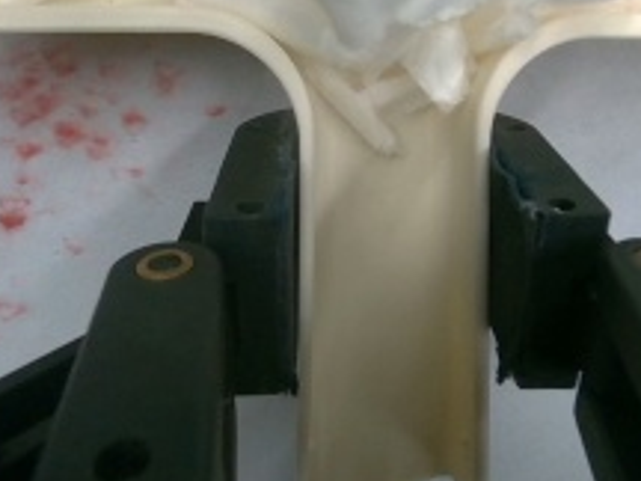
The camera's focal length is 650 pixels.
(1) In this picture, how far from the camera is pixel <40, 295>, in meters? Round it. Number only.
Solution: 0.11
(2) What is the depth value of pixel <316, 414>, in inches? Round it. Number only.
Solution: 4
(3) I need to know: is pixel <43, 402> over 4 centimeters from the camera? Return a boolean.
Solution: True
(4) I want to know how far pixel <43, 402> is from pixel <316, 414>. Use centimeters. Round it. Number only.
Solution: 4
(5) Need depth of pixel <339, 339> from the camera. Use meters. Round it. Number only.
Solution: 0.10
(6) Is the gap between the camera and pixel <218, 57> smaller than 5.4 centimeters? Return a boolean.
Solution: False
